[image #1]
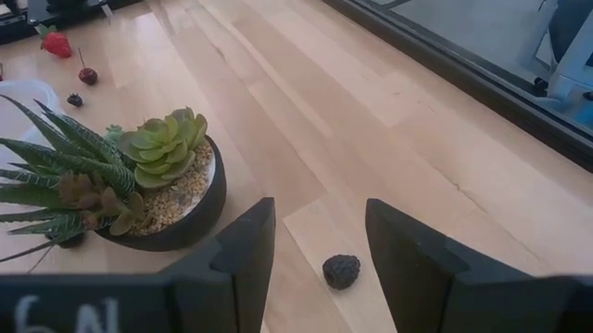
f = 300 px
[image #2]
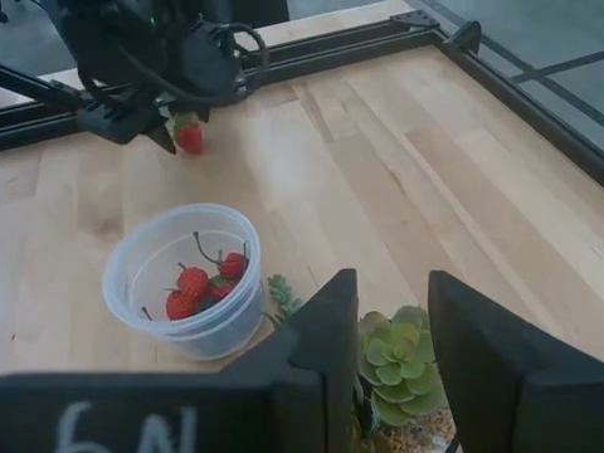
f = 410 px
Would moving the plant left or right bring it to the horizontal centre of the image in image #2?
left
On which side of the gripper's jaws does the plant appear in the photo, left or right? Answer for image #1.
left
